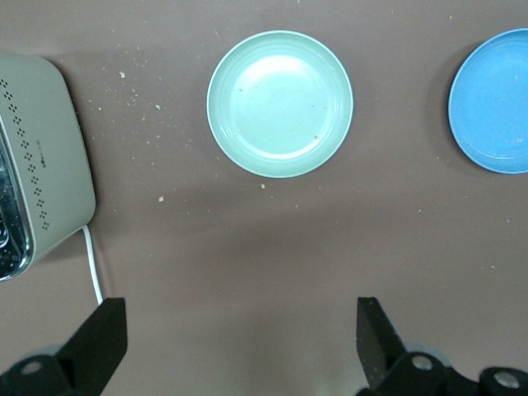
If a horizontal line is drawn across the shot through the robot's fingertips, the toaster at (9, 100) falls above it.
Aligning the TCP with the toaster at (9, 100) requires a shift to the left.
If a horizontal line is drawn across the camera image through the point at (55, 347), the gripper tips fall above it.
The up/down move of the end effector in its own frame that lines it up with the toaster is 10 cm up.
